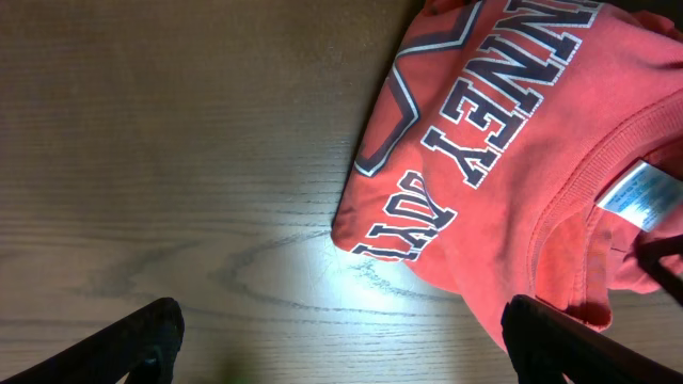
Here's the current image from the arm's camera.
Pulling the red fabric located at (527,241) to centre it in the picture: is the leading edge its left or right side?

Left

With the camera's leftward direction counted as positive, is the sideways correction the gripper needs to line up with the white neck tag located at (644,196) positive or negative?

Negative

Suppose you trimmed away the left half of the picture. Would most of the white neck tag located at (644,196) remain?

Yes

If the two vertical halves of the frame changed places, would the part of the red fabric located at (527,241) be found to the left of the centre line?

Yes

